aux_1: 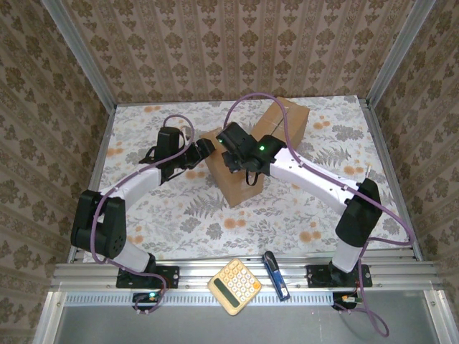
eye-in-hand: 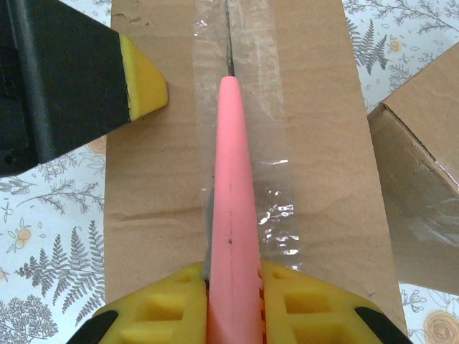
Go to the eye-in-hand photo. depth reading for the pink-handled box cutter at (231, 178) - 0.087 meters
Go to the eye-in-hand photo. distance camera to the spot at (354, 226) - 0.135 meters
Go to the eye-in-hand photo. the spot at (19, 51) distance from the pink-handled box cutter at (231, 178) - 0.084 meters
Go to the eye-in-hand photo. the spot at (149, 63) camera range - 0.129 meters
